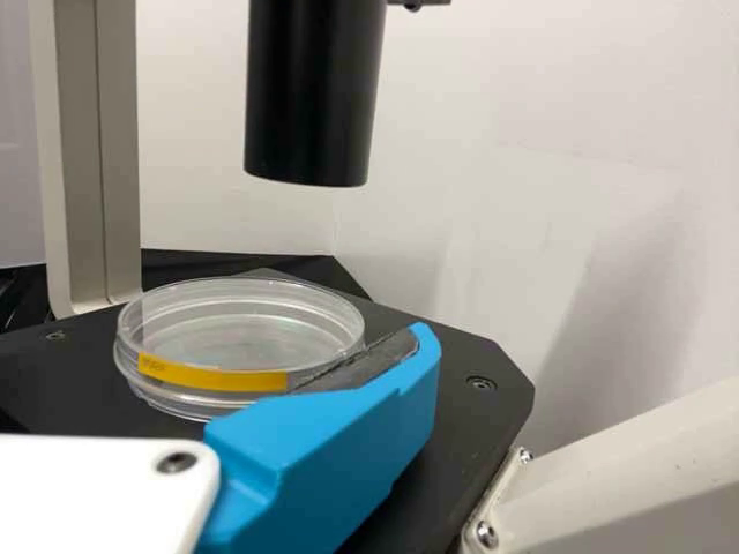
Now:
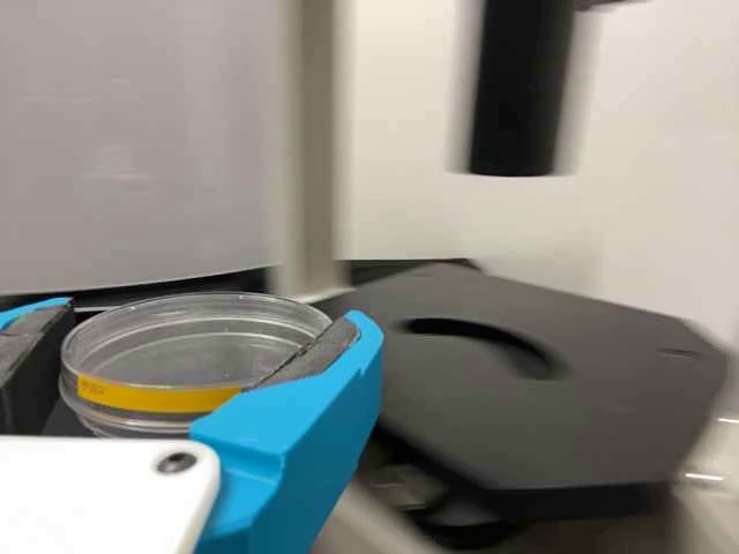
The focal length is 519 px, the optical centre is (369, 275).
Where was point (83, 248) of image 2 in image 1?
out of view
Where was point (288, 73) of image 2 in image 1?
[48, 29]
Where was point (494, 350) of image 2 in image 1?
hidden
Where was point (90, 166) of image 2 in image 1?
out of view
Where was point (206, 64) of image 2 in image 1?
out of view
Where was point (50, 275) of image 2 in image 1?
out of view
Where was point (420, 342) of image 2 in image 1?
hidden
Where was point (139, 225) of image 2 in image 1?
out of view
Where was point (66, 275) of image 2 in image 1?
out of view
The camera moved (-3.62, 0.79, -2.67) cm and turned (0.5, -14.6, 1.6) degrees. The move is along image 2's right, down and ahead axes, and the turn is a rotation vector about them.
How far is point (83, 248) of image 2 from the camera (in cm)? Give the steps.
Same point in image 1: out of view, so can't triangulate
Depth by eye ≈ 35.6 cm
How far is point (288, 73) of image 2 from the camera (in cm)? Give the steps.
Same point in image 1: (48, 29)
Lens distortion: small
Without the rotation = (48, 29) rotated by (-0.5, 14.6, -1.6) degrees = (204, 68)
Disparity in x = 204 - 288 = -84 px
Pixels from centre = 204 - 369 = -165 px
Depth = (focal length · move right - pixels from centre · move ahead) / disparity = (519 · (-3.62) - (-165) · (-2.67)) / (-84) = (-1878.78 - 440.55) / (-84) = -2319.33 / (-84) = 27.6 cm
